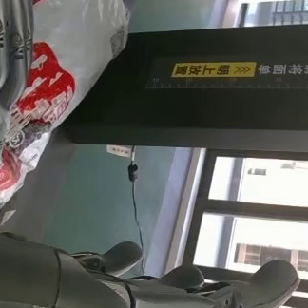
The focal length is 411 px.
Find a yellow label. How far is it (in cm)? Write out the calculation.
Location: (207, 70)
Edge pixels: (173, 69), (256, 69)
Apparent size = 256 - 173 = 83 px
Real size ≈ 9.3 cm
Distance from the camera = focal length · real size / apparent size = 411 · 9.3 / 83 = 46.1 cm
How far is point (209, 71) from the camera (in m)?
0.45
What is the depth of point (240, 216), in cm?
325.6
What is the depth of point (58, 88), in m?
0.39
